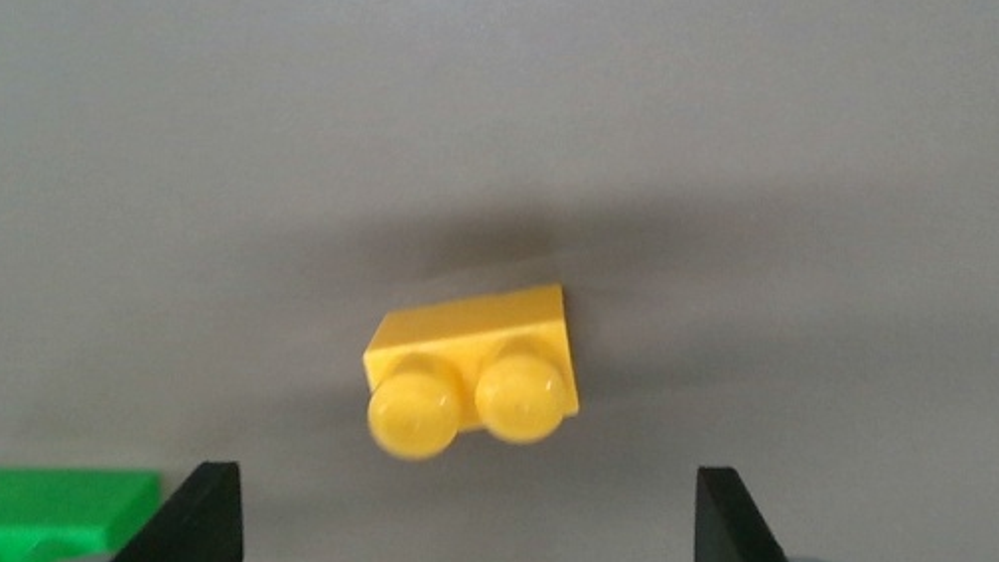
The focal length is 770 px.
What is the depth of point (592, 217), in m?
0.257
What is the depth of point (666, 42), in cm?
24.5
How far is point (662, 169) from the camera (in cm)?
25.3
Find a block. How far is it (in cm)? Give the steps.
Pixel: (477, 362)
Opposite edges: (369, 389), (571, 358)
Span in the image = √((571 − 369)² + (389 − 358)²) = 204 px
Physical span ≈ 6.0 cm
Distance from the camera = focal length × physical span ÷ span in the image = 770 × 6.0 ÷ 204 = 22.6 cm
